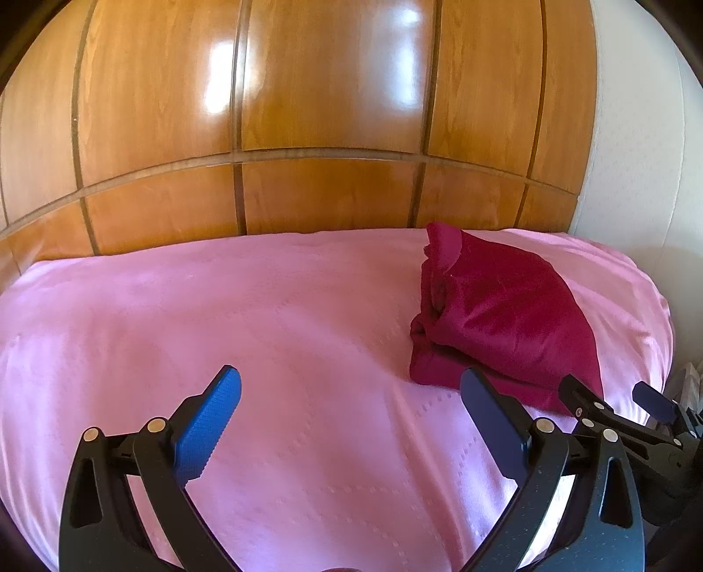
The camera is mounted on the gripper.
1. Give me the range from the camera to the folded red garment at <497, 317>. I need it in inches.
It's 7.5 in away.
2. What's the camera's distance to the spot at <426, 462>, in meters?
Estimated at 0.162 m.
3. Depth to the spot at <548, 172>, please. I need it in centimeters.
About 65.6 cm from the camera.
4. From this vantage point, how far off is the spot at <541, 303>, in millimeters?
Depth: 219 mm.
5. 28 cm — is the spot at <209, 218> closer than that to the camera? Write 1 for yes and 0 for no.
0
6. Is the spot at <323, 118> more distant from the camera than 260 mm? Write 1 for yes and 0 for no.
1
